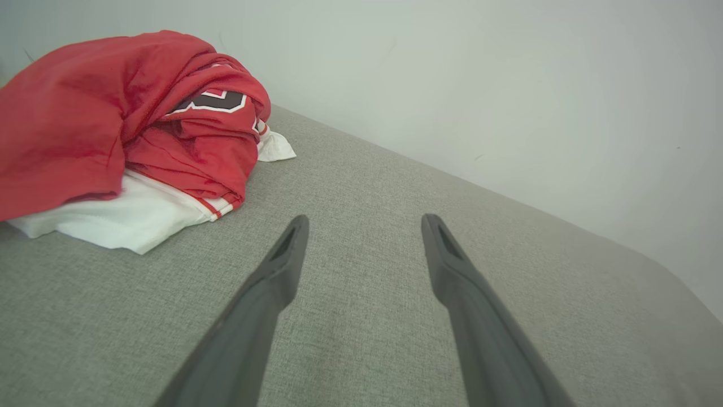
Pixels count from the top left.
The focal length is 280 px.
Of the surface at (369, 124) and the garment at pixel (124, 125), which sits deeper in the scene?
the surface at (369, 124)
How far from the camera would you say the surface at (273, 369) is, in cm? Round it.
about 16 centimetres
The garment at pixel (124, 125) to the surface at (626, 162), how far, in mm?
about 871 millimetres
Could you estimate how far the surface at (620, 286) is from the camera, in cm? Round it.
about 36 centimetres
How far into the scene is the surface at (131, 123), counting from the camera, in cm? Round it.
about 21 centimetres
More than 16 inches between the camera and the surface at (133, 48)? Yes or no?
no
